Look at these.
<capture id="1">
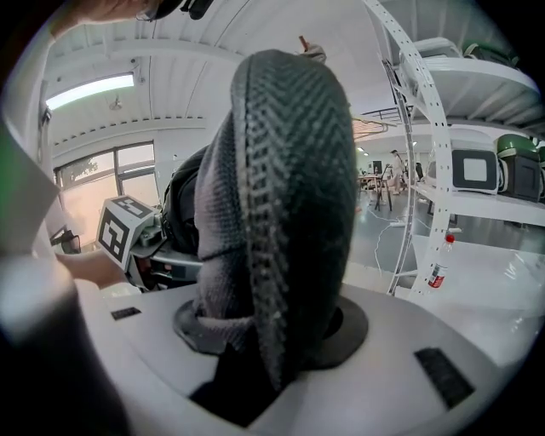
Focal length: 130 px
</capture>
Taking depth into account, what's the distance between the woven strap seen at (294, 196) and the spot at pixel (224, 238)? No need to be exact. About 4 cm
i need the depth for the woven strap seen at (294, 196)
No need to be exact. About 4 cm
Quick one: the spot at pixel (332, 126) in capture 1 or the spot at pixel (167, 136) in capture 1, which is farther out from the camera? The spot at pixel (167, 136) in capture 1
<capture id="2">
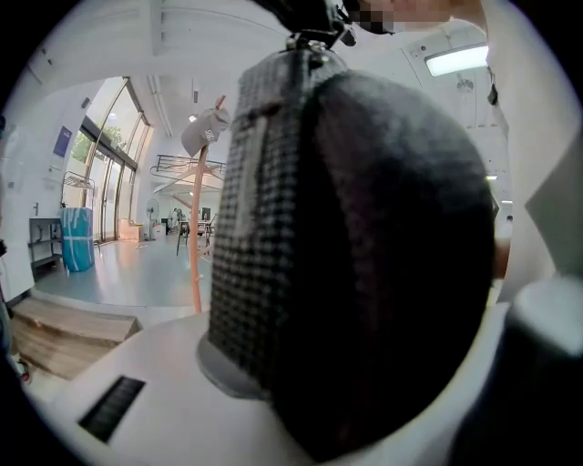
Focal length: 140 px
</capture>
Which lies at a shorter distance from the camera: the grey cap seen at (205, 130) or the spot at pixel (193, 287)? The grey cap seen at (205, 130)
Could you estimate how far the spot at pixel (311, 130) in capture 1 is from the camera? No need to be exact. About 4 cm
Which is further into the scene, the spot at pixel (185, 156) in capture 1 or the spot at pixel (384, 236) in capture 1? The spot at pixel (185, 156) in capture 1
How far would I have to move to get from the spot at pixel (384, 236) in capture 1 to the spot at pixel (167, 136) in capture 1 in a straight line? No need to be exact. About 428 cm
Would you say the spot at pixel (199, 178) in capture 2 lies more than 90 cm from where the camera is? No
